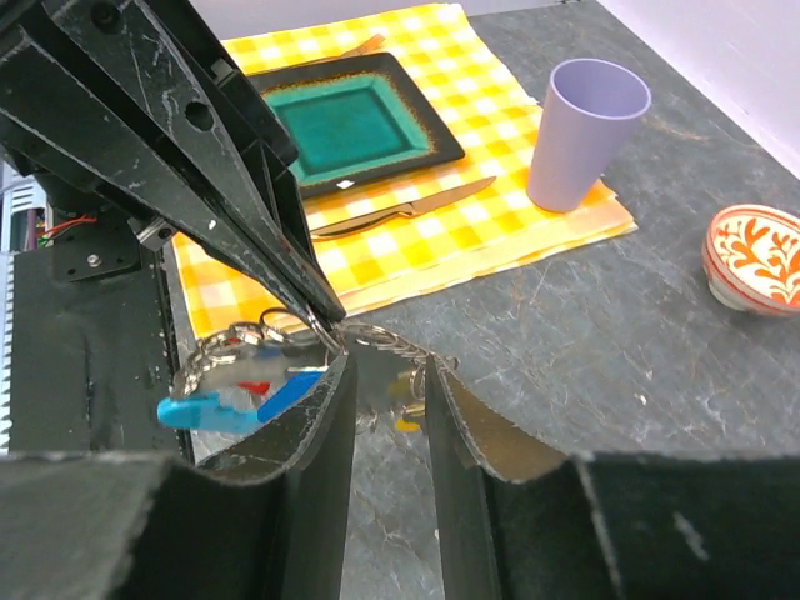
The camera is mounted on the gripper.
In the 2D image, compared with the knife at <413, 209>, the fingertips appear lower.
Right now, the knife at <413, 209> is 364mm from the gripper tips.
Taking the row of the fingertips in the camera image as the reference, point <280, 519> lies below it.
